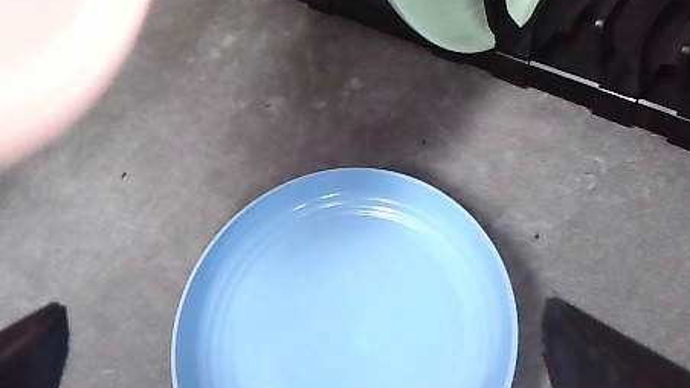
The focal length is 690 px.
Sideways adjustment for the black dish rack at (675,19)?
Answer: right: 22.5 cm
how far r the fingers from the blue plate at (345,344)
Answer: 28.3 cm
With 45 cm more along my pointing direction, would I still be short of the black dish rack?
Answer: nope
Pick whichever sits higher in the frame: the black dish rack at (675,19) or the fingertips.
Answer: the black dish rack at (675,19)
